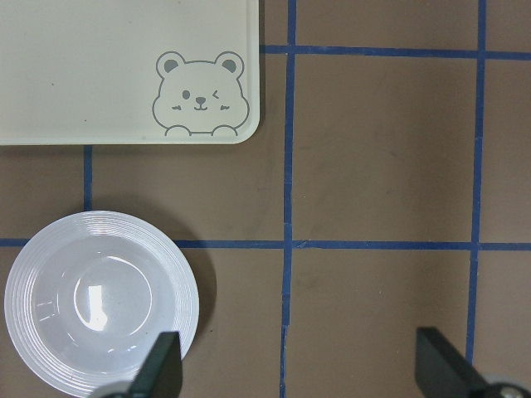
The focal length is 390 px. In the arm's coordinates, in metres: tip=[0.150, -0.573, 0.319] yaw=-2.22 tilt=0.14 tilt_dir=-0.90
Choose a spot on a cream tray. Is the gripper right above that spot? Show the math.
Cream tray: at (99, 65)
Where the gripper would land: (269, 250)
Error right in the picture ≈ -0.200 m
Error up in the picture ≈ 0.229 m
Picture right, in the arm's axes = (cos(yaw), sin(yaw)) = (cos(-2.22), sin(-2.22)) = (-0.605, -0.797)
Picture up, in the arm's axes = (-sin(yaw), cos(yaw)) = (0.797, -0.605)
Move = error right · picture right + error up · picture up = -0.200 · (-0.605, -0.797) + 0.229 · (0.797, -0.605) = (0.304, 0.021) m
Target = tip + move = (0.150, -0.573) + (0.304, 0.021) = (0.454, -0.552) m
Length of the move = √(0.304² + 0.021²) = 0.305 m
Lined up (within 0.02 m)? 0.305 ≥ 0.02, so no
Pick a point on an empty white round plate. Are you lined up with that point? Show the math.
Empty white round plate: at (99, 303)
Where the gripper would land: (269, 250)
Error right in the picture ≈ -0.211 m
Error up in the picture ≈ -0.061 m
Picture right, in the arm's axes = (cos(yaw), sin(yaw)) = (cos(-2.22), sin(-2.22)) = (-0.605, -0.797)
Picture up, in the arm's axes = (-sin(yaw), cos(yaw)) = (0.797, -0.605)
Move = error right · picture right + error up · picture up = -0.211 · (-0.605, -0.797) + (-0.061) · (0.797, -0.605) = (0.079, 0.205) m
Target = tip + move = (0.150, -0.573) + (0.079, 0.205) = (0.229, -0.368) m
Length of the move = √(0.079² + 0.205²) = 0.220 m
Lined up (within 0.02 m)? 0.220 ≥ 0.02, so no
